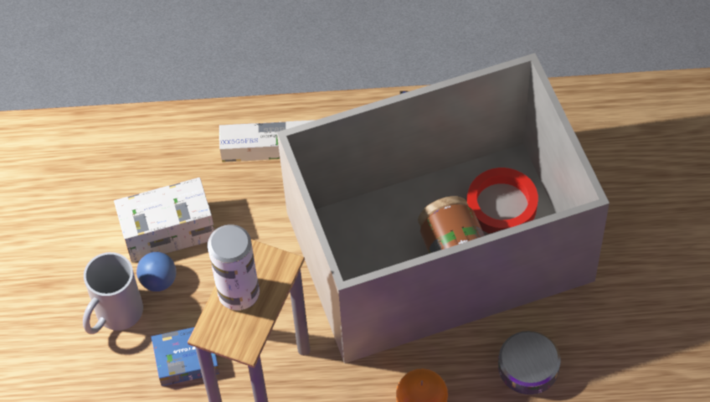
| the can seen at (x=234, y=267) depth estimate (cm) | 215 |
| the spot at (x=541, y=115) depth estimate (cm) | 251 |
| the mug seen at (x=111, y=293) depth estimate (cm) | 243 |
| the spot at (x=470, y=234) depth estimate (cm) | 249 |
| the ball seen at (x=156, y=271) depth estimate (cm) | 251 |
| the spot at (x=233, y=123) depth estimate (cm) | 270 |
